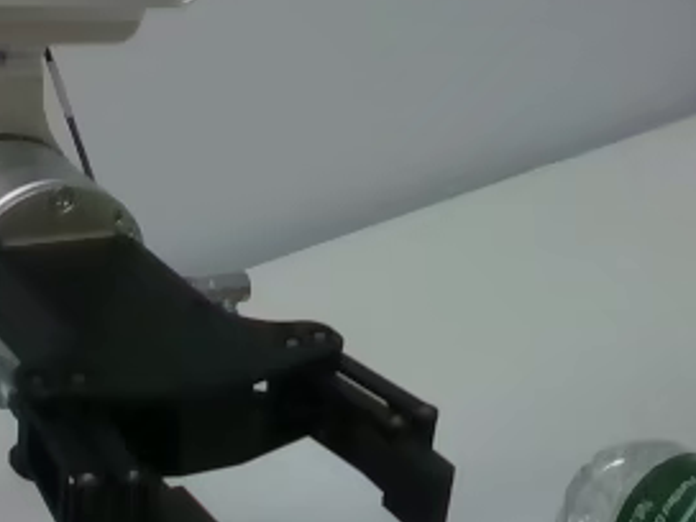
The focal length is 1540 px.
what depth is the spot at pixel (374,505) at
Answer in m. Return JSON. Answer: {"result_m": 0.611}
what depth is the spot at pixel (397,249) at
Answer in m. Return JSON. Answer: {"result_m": 0.880}
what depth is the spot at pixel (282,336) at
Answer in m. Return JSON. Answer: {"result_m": 0.407}
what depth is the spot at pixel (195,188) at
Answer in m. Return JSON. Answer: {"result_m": 0.903}
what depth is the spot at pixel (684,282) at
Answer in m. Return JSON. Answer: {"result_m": 0.737}
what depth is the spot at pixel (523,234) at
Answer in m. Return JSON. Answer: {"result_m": 0.854}
